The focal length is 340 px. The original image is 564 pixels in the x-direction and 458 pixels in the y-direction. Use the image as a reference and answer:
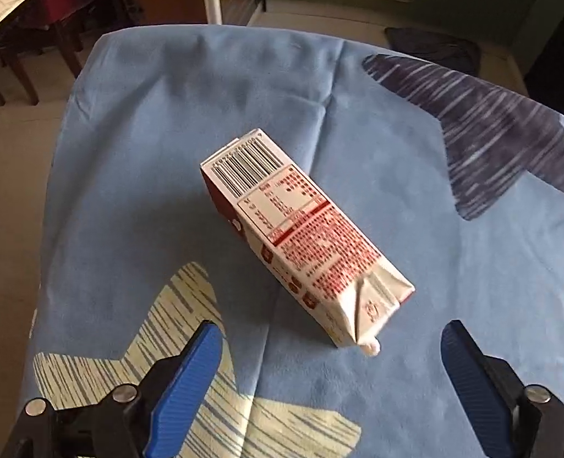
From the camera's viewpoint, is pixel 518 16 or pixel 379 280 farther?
pixel 518 16

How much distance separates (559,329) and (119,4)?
1.78 metres

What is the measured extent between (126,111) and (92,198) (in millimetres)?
82

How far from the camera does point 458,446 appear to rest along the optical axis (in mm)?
147

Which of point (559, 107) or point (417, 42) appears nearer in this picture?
point (559, 107)

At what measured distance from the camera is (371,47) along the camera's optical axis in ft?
0.79

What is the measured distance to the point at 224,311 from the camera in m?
0.19

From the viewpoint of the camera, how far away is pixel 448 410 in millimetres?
156

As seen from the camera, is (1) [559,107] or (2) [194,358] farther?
(1) [559,107]

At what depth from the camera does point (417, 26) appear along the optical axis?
1376mm

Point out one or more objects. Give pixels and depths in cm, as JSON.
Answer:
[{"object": "blue star-print cloth", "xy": [443, 401], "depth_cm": 15.9}, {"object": "red-and-white carton", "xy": [304, 245], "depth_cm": 14.5}]

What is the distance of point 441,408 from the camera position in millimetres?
158

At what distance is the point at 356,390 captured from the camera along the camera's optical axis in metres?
0.17

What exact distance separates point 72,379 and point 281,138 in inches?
8.45

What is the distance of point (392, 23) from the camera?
1407 mm

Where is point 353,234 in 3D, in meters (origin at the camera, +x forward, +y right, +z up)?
(0.147, 0.031, -0.002)

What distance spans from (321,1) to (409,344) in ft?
5.53

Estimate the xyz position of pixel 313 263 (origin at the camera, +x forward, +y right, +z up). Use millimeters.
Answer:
(142, 13, -14)
